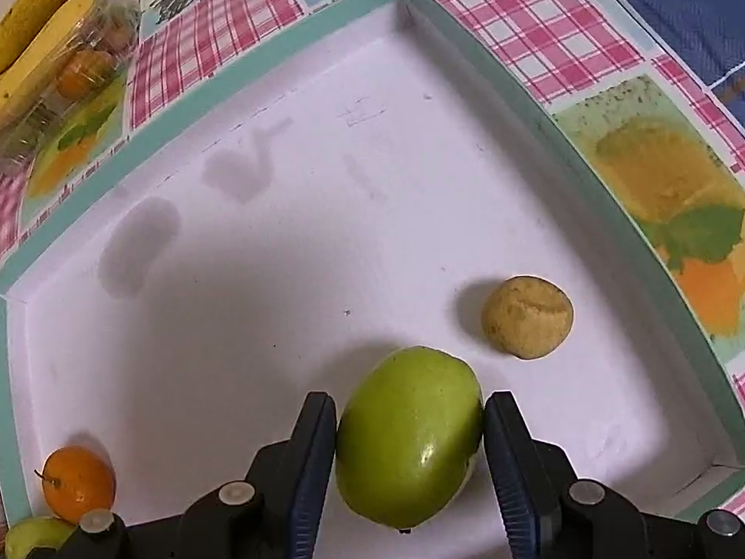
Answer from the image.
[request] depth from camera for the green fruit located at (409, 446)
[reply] Approximately 10.8 cm.
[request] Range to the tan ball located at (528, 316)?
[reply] I'd estimate 12.6 cm.
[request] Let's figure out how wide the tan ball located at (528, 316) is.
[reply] Around 2.6 cm across.
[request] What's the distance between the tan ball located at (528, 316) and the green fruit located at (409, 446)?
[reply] approx 4.8 cm
